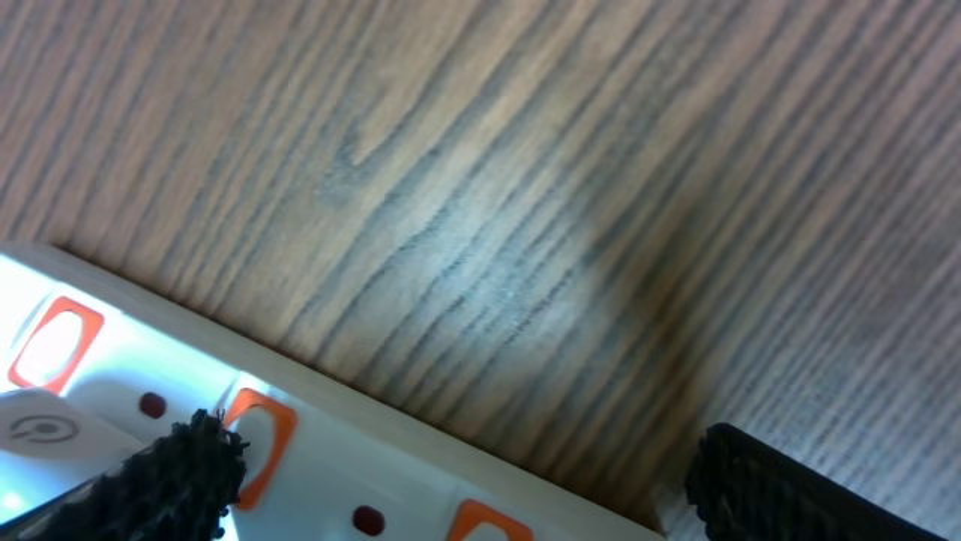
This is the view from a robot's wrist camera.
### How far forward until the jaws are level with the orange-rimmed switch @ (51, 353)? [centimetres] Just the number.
2.2

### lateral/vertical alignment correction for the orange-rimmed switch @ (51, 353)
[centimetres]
9.9 to the left, 0.6 up

